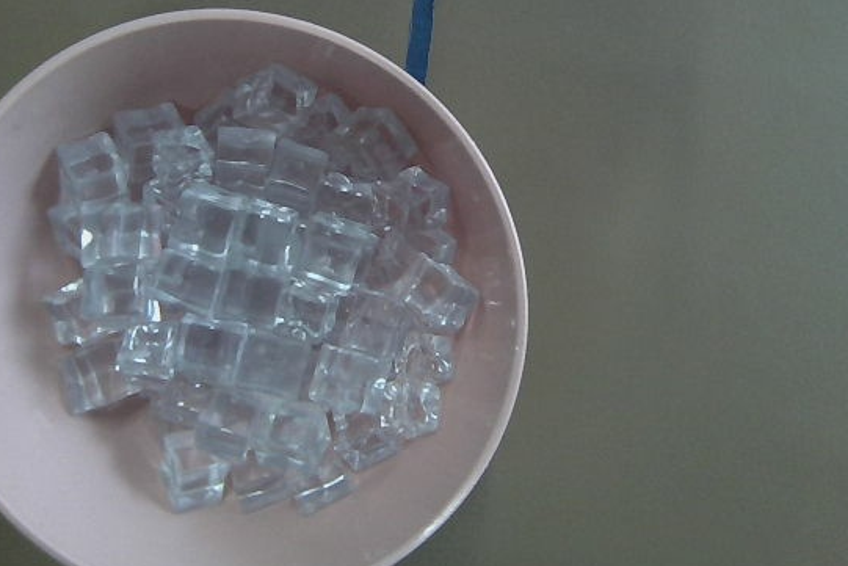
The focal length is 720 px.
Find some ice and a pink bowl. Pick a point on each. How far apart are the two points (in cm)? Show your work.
Ice: at (94, 386), depth ≈ 28.7 cm
Pink bowl: at (74, 480), depth ≈ 27.1 cm
Offset across the image ≈ 3.1 cm
Depth offset = 28.7 − 27.1 = 1.6 cm
Distance = √(offset across the image² + depth offset²) = √(3.1² + 1.6²) = 3.5 cm
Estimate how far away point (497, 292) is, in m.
0.267
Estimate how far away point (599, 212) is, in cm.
33.3
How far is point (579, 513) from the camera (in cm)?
33.9
